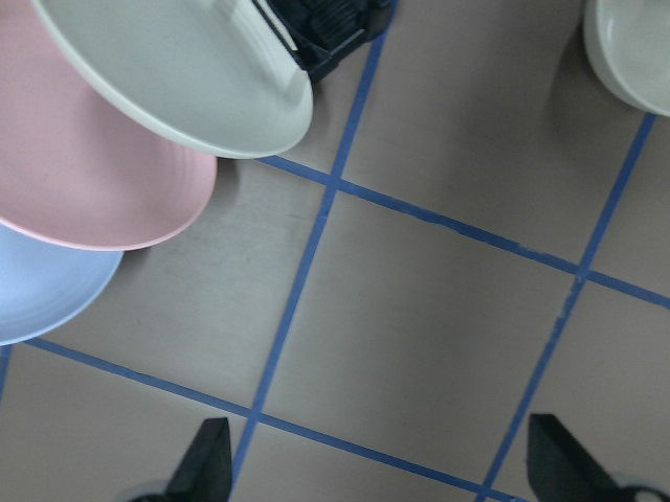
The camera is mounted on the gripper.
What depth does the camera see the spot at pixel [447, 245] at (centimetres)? 44.0
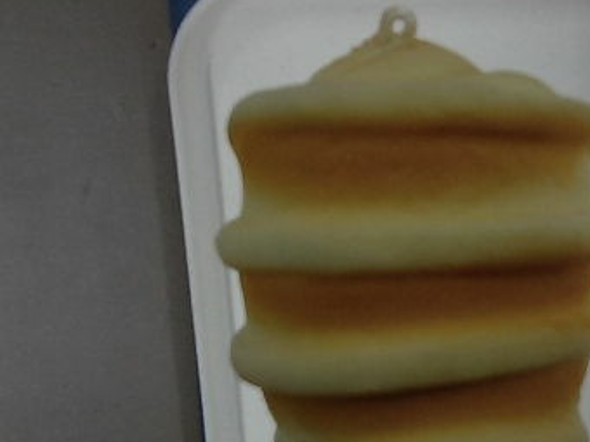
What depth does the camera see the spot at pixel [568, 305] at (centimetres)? 11.8
